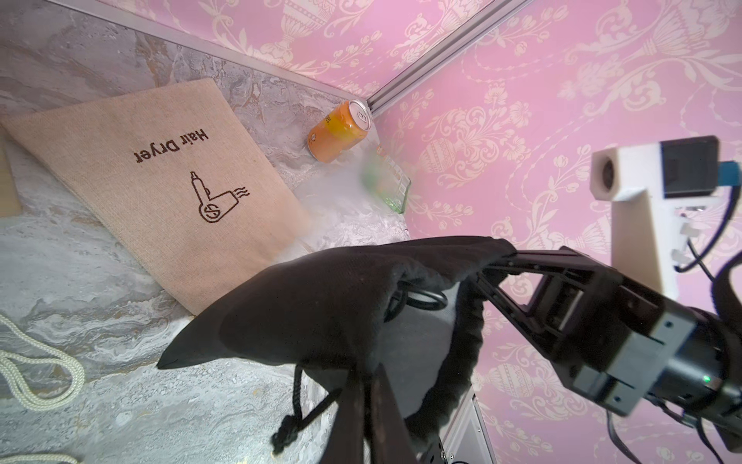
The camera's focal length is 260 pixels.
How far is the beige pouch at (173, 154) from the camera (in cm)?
32.3
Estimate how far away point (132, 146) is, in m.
0.288
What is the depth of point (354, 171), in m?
0.577
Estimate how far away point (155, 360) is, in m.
0.255
